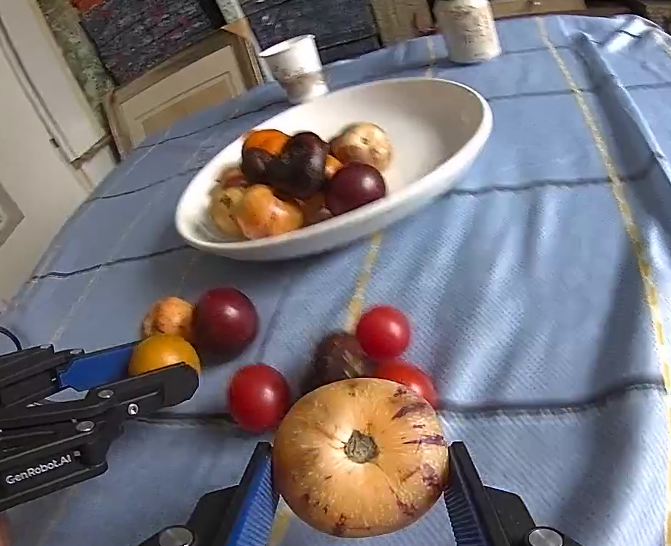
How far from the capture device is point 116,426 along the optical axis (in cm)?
15.7

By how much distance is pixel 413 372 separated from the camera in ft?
0.574

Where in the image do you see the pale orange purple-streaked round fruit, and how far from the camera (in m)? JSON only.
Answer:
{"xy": [361, 456], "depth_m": 0.104}

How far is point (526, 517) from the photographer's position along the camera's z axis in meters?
0.076

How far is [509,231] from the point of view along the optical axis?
0.246 metres

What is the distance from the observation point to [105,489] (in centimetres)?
21.1

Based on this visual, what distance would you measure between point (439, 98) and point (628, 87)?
0.185 m

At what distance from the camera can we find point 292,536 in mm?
156

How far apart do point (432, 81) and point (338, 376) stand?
0.303m

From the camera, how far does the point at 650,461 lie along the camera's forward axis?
4.79 inches

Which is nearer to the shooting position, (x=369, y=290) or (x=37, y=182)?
(x=369, y=290)

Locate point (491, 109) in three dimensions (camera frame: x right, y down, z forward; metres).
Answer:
(0.137, -0.152, 0.374)

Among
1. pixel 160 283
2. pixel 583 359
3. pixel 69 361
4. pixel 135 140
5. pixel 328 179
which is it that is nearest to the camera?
pixel 583 359

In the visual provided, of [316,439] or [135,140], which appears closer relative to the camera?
[316,439]

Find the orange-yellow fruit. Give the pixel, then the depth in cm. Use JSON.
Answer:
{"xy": [163, 354], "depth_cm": 20.6}

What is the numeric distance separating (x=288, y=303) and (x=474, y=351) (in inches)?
4.63

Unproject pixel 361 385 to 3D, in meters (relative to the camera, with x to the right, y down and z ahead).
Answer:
(0.007, 0.030, 0.117)

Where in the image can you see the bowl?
[463, 133]

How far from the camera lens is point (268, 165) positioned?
0.288 m

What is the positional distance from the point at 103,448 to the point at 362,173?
0.670ft
